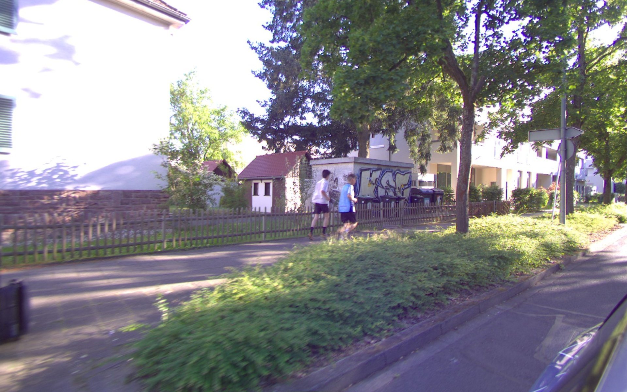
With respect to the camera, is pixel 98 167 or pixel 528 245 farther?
pixel 98 167

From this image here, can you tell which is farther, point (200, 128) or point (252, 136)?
point (200, 128)

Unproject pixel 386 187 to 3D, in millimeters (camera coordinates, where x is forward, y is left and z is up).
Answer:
(16483, -3939, 236)

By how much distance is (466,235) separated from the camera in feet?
24.5

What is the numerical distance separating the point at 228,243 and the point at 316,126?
15.7m

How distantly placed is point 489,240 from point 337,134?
49.3ft

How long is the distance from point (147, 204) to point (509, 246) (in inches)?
390

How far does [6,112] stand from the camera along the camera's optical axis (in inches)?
307

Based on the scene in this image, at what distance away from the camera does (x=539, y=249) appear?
6.83 m

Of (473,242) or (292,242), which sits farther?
(292,242)

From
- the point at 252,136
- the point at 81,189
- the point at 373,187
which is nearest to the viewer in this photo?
the point at 81,189

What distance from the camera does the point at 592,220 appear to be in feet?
43.3

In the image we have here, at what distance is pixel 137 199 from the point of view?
10.1 meters

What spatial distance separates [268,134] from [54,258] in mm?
16301

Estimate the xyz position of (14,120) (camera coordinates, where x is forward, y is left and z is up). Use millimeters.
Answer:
(7895, 7188, 1684)

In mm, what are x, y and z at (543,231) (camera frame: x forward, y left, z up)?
(8143, -5887, -958)

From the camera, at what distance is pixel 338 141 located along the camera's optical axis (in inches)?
809

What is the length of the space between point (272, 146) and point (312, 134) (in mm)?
4051

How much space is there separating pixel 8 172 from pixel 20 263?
362 centimetres

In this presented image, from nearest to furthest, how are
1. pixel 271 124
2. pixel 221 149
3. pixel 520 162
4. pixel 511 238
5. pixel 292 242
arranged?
pixel 511 238 < pixel 292 242 < pixel 271 124 < pixel 520 162 < pixel 221 149

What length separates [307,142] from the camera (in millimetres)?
25104

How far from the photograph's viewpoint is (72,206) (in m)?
8.86

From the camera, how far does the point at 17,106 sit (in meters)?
7.95
